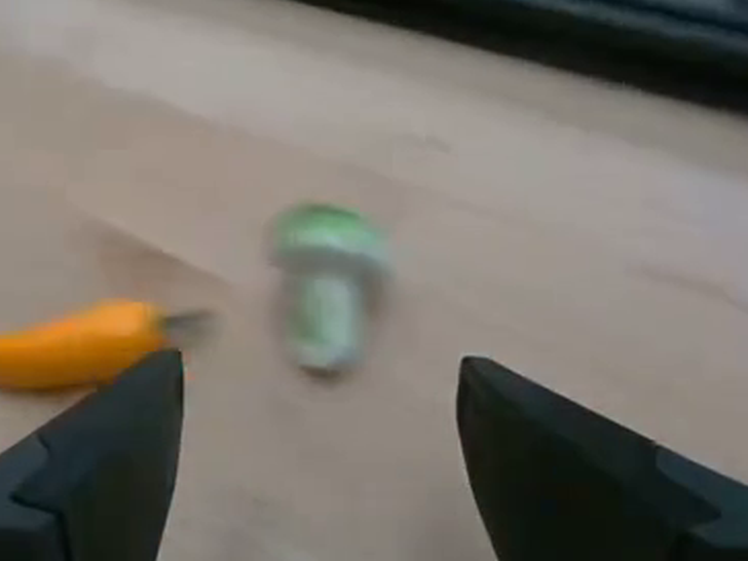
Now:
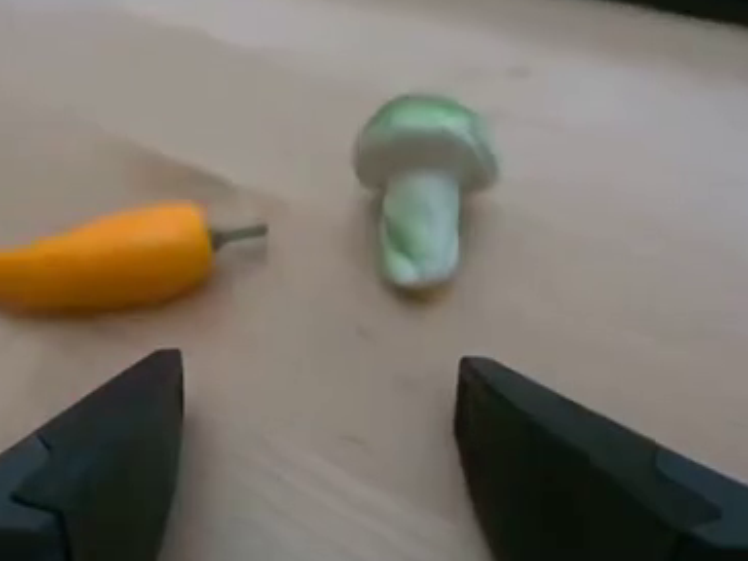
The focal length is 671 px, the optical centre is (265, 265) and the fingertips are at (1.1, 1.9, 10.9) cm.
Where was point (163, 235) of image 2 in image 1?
[123, 327]
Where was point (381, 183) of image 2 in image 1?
[298, 276]
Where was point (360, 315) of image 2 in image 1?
[278, 389]
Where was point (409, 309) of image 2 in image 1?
[318, 385]
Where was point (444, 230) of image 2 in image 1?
[345, 323]
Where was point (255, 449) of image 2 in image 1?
[197, 506]
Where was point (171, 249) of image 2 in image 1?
[129, 339]
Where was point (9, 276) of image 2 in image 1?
[1, 365]
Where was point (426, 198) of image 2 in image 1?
[329, 296]
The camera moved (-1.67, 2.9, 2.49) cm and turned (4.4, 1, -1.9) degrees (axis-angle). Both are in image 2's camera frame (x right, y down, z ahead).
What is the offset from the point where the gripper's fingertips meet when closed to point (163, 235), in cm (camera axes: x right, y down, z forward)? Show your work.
Same point in image 1: (123, 327)
Lens distortion: small
Without the rotation = (123, 327) rotated by (-4.4, -1, 1.9) degrees = (106, 375)
Shift in y = 375 − 235 = 140 px
Pixels from centre = 375 − 265 = 110 px
Depth = (focal length × move down − pixels from centre × move ahead) ÷ shift = (671 × 2.9 − 110 × 2.49) ÷ 140 = (1945.9 − 273.9) ÷ 140 = 1672 ÷ 140 = 11.9 cm
Right of the camera = (x − centre x) × depth ÷ focal length = (163 − 265) × 11.9 ÷ 671 = -1.8 cm
Down from the camera = (y − centre y) × depth ÷ focal length = (235 − 265) × 11.9 ÷ 671 = -0.5 cm
Offset = (right, down, depth) − fingertips = (-1.8, -0.5, 11.9) − (1.1, 1.9, 10.9) = (-2.9, -2.4, 1.0) cm
Between the fingers? no
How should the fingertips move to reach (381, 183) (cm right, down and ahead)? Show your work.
Same point in image 1: (298, 276)
Lens distortion: small
Without the rotation = (298, 276) rotated by (-4.4, -1, 1.9) degrees = (285, 329)
Shift in y = 329 − 183 = 146 px
Pixels from centre = 329 − 265 = 64 px
Depth = (focal length × move down − pixels from centre × move ahead) ÷ shift = (671 × 2.9 − 64 × 2.49) ÷ 146 = (1945.9 − 159.36) ÷ 146 = 1786.54 ÷ 146 = 12.2 cm
Right of the camera = (x − centre x) × depth ÷ focal length = (381 − 265) × 12.2 ÷ 671 = 2.1 cm
Down from the camera = (y − centre y) × depth ÷ focal length = (183 − 265) × 12.2 ÷ 671 = -1.5 cm
Offset = (right, down, depth) − fingertips = (2.1, -1.5, 12.2) − (1.1, 1.9, 10.9) = (1.0, -3.4, 1.3) cm
Between the fingers? no
